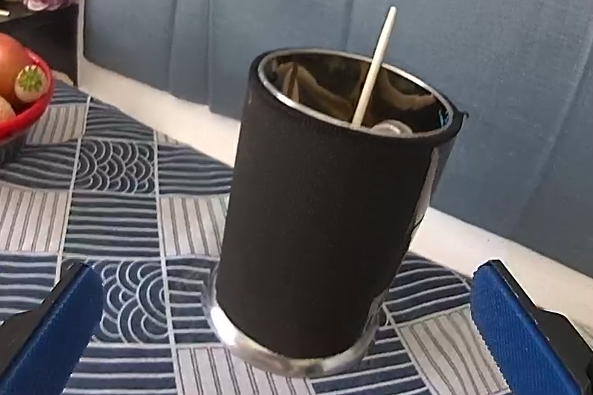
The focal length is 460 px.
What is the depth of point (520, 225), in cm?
36.5
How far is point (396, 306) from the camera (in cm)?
30.6
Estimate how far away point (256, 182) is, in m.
0.213
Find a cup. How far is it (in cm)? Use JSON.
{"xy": [329, 198], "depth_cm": 19.2}
